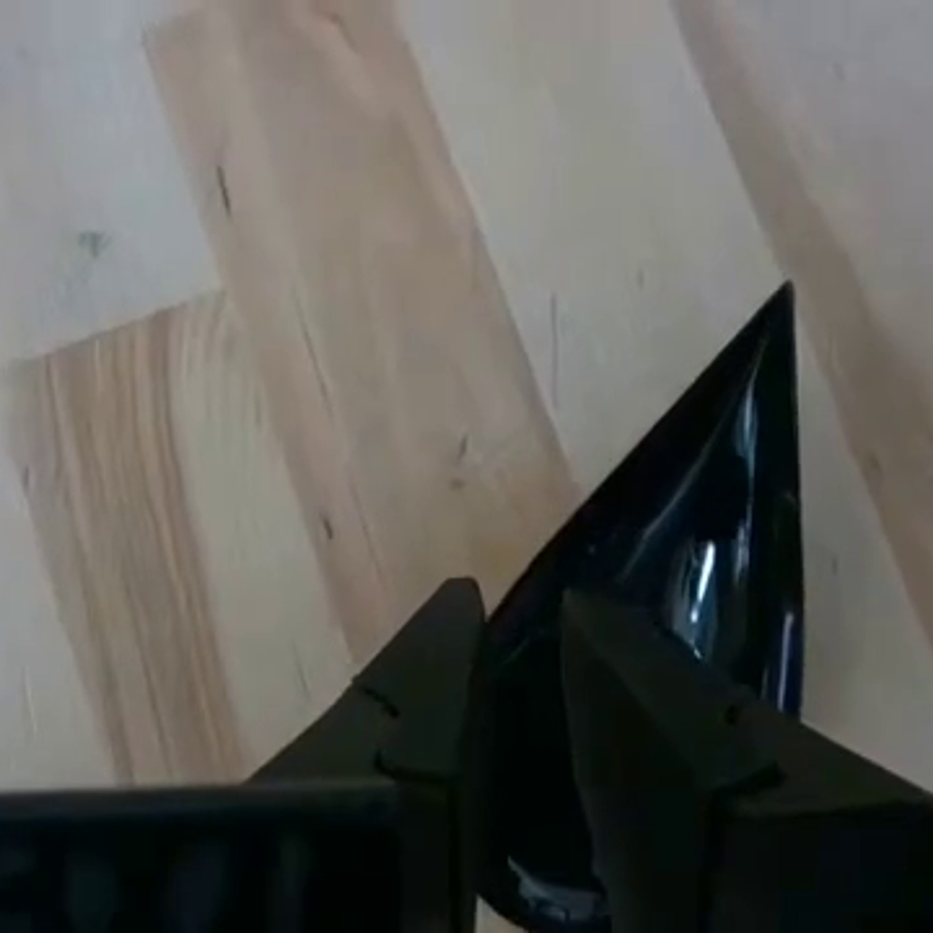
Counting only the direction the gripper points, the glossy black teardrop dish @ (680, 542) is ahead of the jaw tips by 1 cm.
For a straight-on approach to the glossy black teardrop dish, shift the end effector 2 cm right and 1 cm up.
